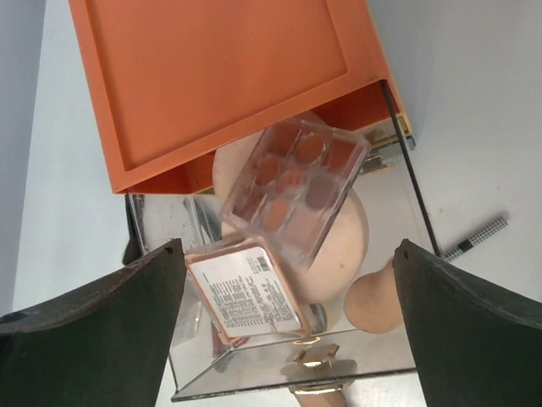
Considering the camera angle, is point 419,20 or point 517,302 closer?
point 517,302

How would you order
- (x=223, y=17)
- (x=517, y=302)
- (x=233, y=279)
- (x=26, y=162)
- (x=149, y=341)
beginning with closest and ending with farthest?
1. (x=517, y=302)
2. (x=149, y=341)
3. (x=223, y=17)
4. (x=233, y=279)
5. (x=26, y=162)

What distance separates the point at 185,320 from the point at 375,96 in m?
0.370

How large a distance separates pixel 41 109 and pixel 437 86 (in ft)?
1.861

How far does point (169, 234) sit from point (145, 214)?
48 mm

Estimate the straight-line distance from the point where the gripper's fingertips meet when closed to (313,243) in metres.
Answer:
0.049

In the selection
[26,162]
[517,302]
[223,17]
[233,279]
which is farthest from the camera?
[26,162]

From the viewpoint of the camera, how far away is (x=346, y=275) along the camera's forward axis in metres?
0.205

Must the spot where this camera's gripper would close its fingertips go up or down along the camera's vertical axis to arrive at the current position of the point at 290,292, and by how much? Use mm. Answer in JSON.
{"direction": "down", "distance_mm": 34}

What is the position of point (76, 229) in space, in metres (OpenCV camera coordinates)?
(-0.282, 0.038, 0.547)

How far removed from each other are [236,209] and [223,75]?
74 millimetres

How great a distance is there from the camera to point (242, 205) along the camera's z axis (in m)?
0.213

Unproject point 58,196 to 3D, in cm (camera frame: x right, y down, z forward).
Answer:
(-31.8, -1.1, 56.4)

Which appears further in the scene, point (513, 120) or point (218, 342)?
point (218, 342)

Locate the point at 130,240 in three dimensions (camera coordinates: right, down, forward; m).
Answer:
(-0.181, 0.048, 0.486)

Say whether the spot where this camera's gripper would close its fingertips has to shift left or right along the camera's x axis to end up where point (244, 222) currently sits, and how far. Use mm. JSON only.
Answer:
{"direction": "left", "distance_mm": 23}

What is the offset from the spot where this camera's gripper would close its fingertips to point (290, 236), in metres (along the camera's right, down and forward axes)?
(0.003, 0.001, 0.052)

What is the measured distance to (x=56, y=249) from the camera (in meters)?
0.565

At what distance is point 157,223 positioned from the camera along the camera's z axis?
48.2cm

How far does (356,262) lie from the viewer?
20.2 cm

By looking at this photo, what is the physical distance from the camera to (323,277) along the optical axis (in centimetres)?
20.7

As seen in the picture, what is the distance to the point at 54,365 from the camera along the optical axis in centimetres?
6.9

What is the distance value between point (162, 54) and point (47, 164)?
0.465 m

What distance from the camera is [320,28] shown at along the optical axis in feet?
0.538

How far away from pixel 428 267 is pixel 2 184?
704mm

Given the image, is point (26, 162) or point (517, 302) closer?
point (517, 302)

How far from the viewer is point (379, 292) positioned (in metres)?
0.186
